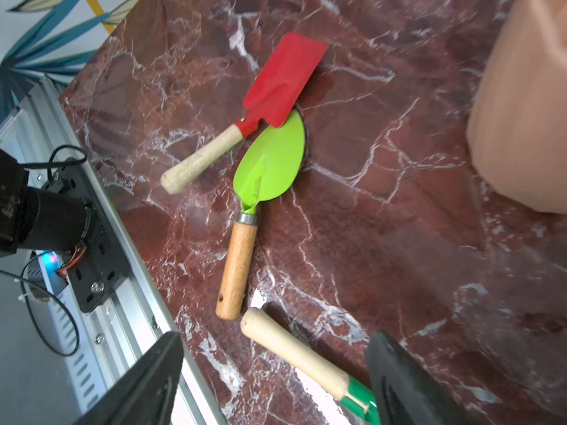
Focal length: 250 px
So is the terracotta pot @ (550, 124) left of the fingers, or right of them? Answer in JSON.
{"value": "right"}
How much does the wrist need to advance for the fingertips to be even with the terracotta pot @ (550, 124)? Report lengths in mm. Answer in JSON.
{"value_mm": 56}
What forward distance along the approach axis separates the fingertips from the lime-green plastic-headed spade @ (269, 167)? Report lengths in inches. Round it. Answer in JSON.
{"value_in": 6}
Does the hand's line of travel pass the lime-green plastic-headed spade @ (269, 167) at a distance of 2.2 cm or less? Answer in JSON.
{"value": true}
